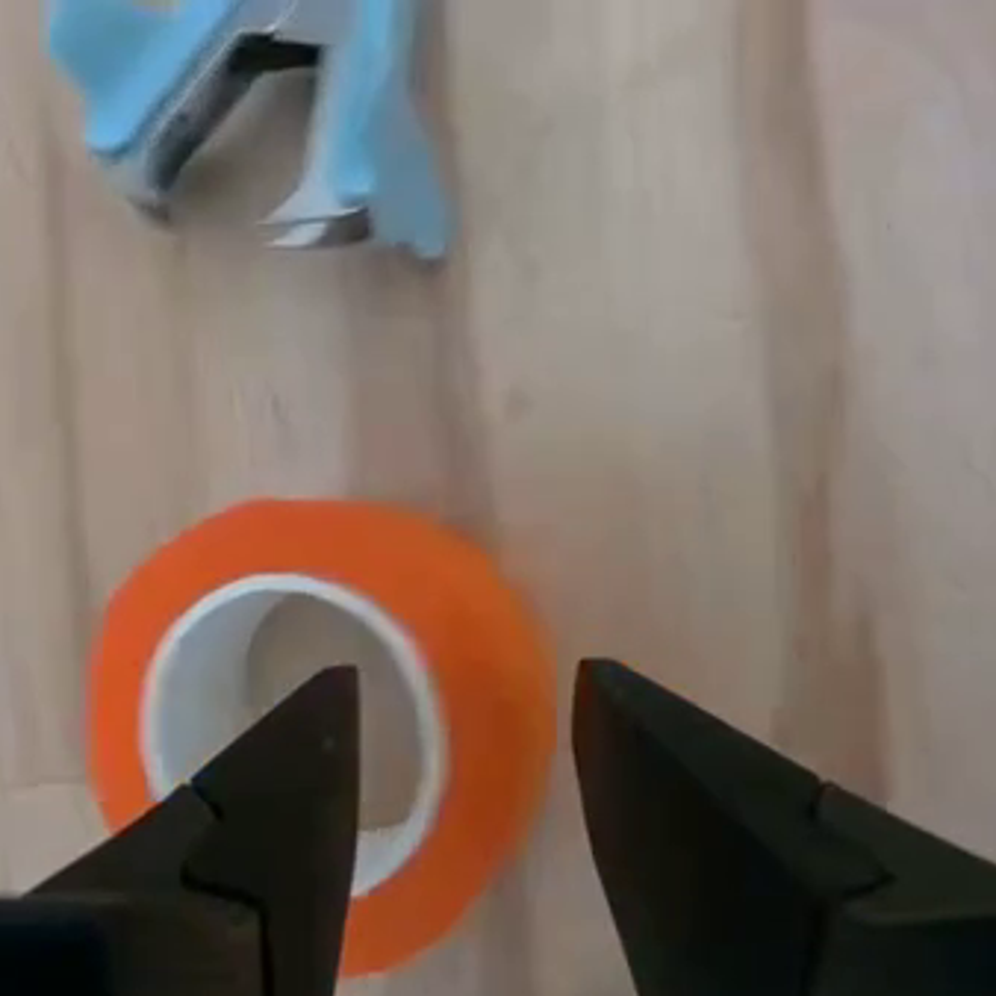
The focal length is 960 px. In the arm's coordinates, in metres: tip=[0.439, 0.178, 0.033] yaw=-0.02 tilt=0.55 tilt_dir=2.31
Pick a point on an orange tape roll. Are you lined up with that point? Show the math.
Orange tape roll: at (352, 555)
Going straight down, the gripper lands at: (496, 684)
Offset right in the picture ≈ -0.018 m
Offset up in the picture ≈ 0.017 m
Picture right, in the arm's axes = (cos(yaw), sin(yaw)) = (cos(-0.02), sin(-0.02)) = (1.000, -0.020)
Picture up, in the arm's axes = (-sin(yaw), cos(yaw)) = (0.020, 1.000)
Move = offset right × picture right + offset up × picture up = -0.018 × (1.000, -0.020) + 0.017 × (0.020, 1.000) = (-0.018, 0.017) m
Goal = tip + move = (0.439, 0.178) + (-0.018, 0.017) = (0.421, 0.195) m
Length of the move = √((-0.018)² + 0.017²) = 0.025 m
Lined up (within 0.02 m)? 0.025 ≥ 0.02, so no
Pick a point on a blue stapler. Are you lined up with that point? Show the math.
Blue stapler: at (163, 69)
Going straight down, the gripper lands at: (496, 684)
Offset right in the picture ≈ -0.042 m
Offset up in the picture ≈ 0.081 m
Picture right, in the arm's axes = (cos(yaw), sin(yaw)) = (cos(-0.02), sin(-0.02)) = (1.000, -0.020)
Picture up, in the arm's axes = (-sin(yaw), cos(yaw)) = (0.020, 1.000)
Move = offset right × picture right + offset up × picture up = -0.042 × (1.000, -0.020) + 0.081 × (0.020, 1.000) = (-0.040, 0.082) m
Goal = tip + move = (0.439, 0.178) + (-0.040, 0.082) = (0.399, 0.260) m
Length of the move = √((-0.040)² + 0.082²) = 0.091 m
Lined up (within 0.02 m)? 0.091 ≥ 0.02, so no
